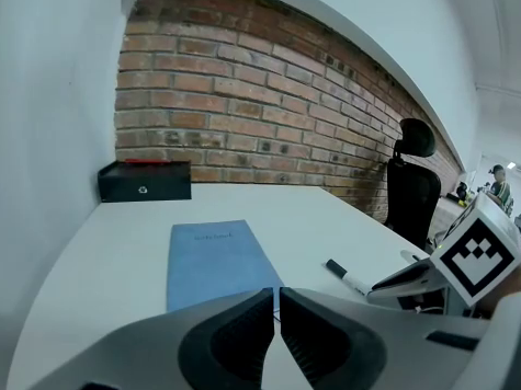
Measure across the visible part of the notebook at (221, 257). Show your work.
Actual span ≈ 14.9 cm
Edge pixels: (168, 269), (261, 249)
Span in pixels = √((261 - 168)² + (269 - 249)²) = 95 px
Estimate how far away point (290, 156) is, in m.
0.654
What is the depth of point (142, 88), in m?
0.345
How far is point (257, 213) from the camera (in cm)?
42.5
